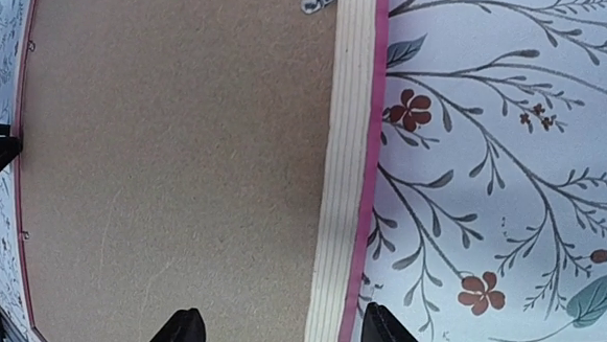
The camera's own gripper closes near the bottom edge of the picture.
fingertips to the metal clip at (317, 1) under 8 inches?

yep

